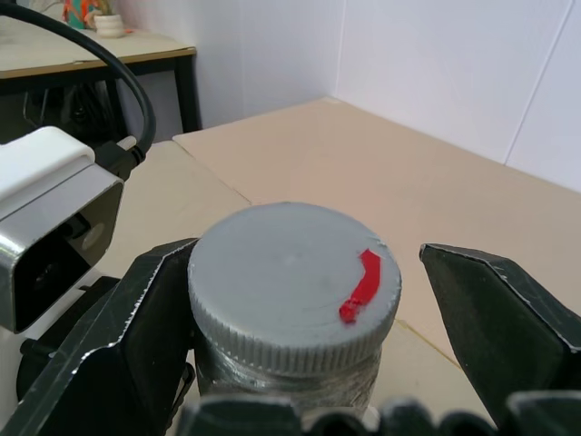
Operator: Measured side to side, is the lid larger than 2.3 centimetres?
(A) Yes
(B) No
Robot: A
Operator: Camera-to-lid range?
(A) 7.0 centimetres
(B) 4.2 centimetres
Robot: A
